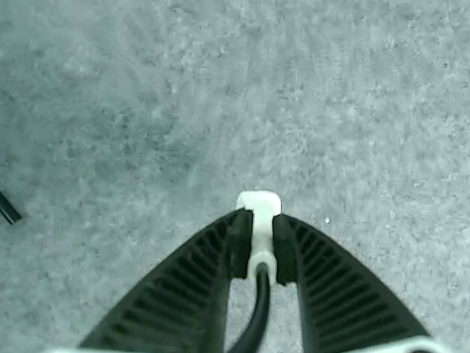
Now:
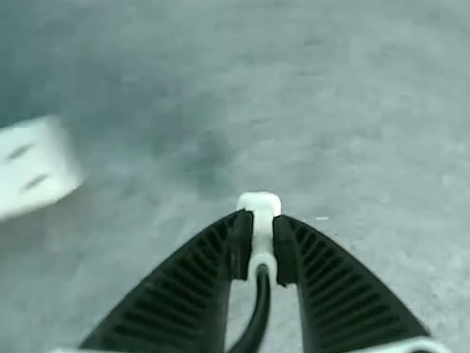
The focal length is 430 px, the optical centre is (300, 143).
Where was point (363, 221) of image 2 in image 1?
[365, 213]
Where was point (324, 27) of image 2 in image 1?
[284, 41]
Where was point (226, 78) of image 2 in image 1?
[206, 109]
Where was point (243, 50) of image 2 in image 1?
[215, 79]
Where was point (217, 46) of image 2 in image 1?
[191, 81]
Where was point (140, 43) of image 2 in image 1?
[124, 95]
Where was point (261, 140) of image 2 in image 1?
[250, 157]
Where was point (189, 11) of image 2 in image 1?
[160, 57]
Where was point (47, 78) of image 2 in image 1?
[51, 145]
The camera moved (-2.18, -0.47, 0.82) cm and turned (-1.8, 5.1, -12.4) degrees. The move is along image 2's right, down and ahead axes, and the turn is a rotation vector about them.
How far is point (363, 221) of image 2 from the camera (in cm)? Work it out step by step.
Same point in image 1: (365, 213)
Lens distortion: small
With the camera's turn undone = (365, 213) rotated by (1.8, -5.1, 12.4) degrees = (312, 207)
Parallax in x = 312 - 363 = -51 px
Pixels from centre = 312 - 300 = 12 px
Depth = (focal length * move right - pixels from centre * move ahead) / parallax = (430 * (-2.18) - 12 * 0.82) / (-51) = (-937.4 - 9.84) / (-51) = -947.24 / (-51) = 18.6 cm
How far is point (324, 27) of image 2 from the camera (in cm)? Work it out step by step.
Same point in image 1: (284, 41)
Lens distortion: small
With the camera's turn undone = (284, 41) rotated by (1.8, -5.1, 12.4) degrees = (270, 21)
Parallax in x = 270 - 324 = -54 px
Pixels from centre = 270 - 300 = -30 px
Depth = (focal length * move right - pixels from centre * move ahead) / parallax = (430 * (-2.18) - (-30) * 0.82) / (-54) = (-937.4 - (-24.6)) / (-54) = -912.8 / (-54) = 16.9 cm
